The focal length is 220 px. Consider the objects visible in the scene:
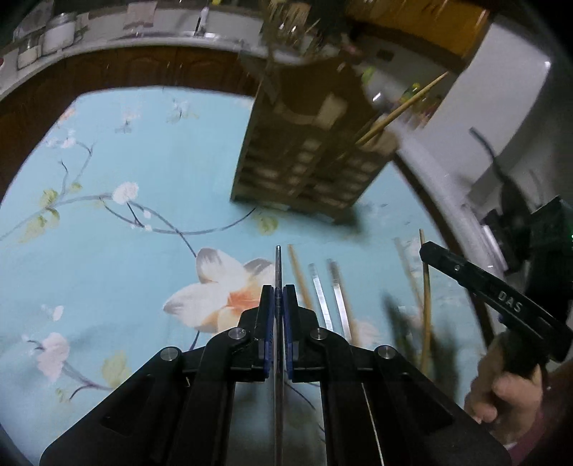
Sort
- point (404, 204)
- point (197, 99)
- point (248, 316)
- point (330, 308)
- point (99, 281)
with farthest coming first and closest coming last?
point (404, 204) → point (197, 99) → point (330, 308) → point (99, 281) → point (248, 316)

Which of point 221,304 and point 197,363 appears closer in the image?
point 197,363

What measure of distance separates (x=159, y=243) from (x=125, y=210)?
0.06 meters

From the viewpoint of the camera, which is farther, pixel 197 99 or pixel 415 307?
pixel 197 99

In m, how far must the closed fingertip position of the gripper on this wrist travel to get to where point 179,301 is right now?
0.09

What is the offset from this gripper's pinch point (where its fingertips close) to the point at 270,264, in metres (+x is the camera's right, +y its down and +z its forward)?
(-0.005, -0.007, 0.080)

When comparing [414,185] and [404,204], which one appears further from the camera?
[414,185]

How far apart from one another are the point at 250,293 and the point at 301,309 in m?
0.10

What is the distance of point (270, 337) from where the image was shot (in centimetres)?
8.1

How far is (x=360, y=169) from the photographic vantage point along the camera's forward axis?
21.1cm

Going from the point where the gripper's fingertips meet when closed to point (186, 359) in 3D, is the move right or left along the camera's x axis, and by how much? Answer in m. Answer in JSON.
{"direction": "left", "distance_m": 0.034}

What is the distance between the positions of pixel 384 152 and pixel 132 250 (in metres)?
0.26

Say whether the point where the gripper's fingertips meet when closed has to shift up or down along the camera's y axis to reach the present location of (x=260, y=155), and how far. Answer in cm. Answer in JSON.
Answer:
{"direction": "up", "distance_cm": 11.0}

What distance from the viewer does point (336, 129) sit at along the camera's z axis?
0.572 feet

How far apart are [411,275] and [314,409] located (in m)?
0.23

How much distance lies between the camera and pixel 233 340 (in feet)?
0.25

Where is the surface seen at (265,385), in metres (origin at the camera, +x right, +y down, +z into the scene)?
(-0.008, 0.116, 0.143)

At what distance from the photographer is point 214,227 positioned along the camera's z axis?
214 mm

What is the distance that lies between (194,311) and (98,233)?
120 mm

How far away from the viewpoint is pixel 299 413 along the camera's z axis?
135 mm

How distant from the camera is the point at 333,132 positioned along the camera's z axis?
17.6cm

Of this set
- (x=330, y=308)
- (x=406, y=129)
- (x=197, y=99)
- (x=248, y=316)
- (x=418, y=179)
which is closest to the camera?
(x=248, y=316)

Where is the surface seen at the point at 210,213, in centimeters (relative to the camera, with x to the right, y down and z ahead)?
(-6.8, -2.2, 22.0)

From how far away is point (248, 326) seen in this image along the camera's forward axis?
88mm

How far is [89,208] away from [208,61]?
3.480 ft

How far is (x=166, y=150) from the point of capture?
253 millimetres

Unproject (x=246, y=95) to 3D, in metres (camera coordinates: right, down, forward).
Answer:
(-0.161, -0.762, 1.031)
